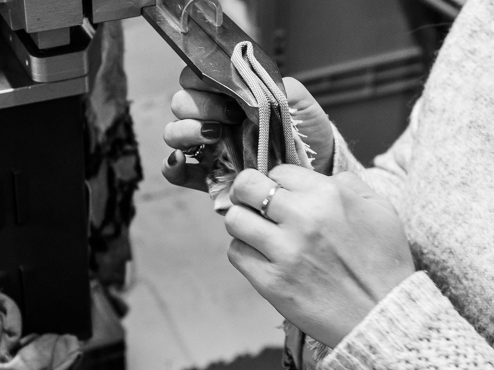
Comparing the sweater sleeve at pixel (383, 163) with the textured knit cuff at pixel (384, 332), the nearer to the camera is the textured knit cuff.
